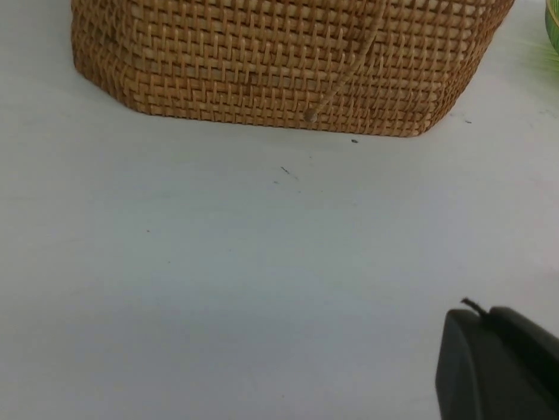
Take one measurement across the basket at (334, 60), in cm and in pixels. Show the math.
Physical size ≈ 24.9 cm
Edge pixels: (74, 62), (479, 62)
Apparent size = 479 - 74 = 405 px
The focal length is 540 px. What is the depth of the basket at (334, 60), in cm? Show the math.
Distance from the camera = focal length × physical size / apparent size = 540 × 24.9 / 405 = 33.2 cm
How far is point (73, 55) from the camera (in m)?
0.336
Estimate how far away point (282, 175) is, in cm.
31.5
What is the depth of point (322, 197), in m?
0.310
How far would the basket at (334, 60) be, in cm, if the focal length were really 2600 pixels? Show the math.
Distance from the camera = focal length × physical size / apparent size = 2600 × 24.9 / 405 = 159.9 cm
